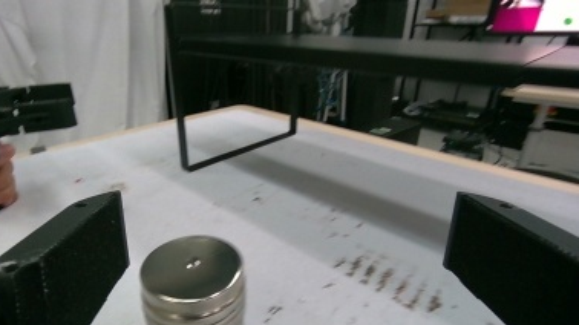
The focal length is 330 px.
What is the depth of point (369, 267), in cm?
24.7
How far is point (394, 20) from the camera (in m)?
2.203
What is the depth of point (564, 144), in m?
1.354
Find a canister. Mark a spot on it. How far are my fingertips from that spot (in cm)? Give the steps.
Where the fingertips would meet: pixel (280, 202), depth ≈ 11.2 cm
Canister: pixel (192, 301), depth ≈ 11.5 cm
Ahead = object depth - fingertip depth = 11.5 - 11.2 = 0.3 cm
Right of the fingertips ≈ -3.0 cm
Down from the fingertips ≈ 3.4 cm
Distance = √(ahead² + right² + down²) = √(0.3² + (-3.0)² + 3.4²) = 4.5 cm
